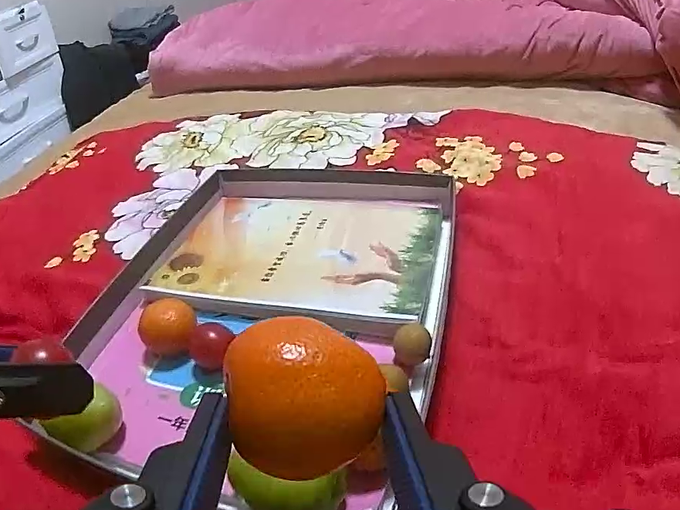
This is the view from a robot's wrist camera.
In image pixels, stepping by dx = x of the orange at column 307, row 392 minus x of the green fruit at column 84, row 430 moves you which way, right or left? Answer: right
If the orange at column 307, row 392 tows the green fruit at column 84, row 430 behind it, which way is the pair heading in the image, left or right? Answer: right
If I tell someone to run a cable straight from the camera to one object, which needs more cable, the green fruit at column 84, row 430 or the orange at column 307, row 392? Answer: the green fruit
